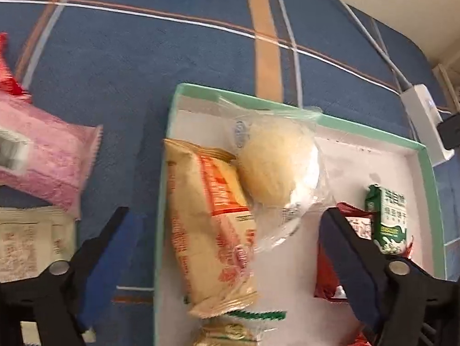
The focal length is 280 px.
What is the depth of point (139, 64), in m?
0.210
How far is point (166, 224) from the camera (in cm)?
15.9
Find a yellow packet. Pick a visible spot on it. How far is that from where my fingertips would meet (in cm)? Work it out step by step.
Where the fingertips would meet: at (225, 210), depth ≈ 13.1 cm
Yellow packet: at (213, 226), depth ≈ 14.0 cm
Ahead = object depth - fingertip depth = 14.0 - 13.1 = 0.9 cm
Right of the fingertips ≈ -0.6 cm
Down from the fingertips ≈ 1.1 cm
Total distance = sqrt(ahead^2 + right^2 + down^2) = sqrt(0.9^2 + (-0.6)^2 + 1.1^2) = 1.5 cm
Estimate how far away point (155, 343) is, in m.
0.115
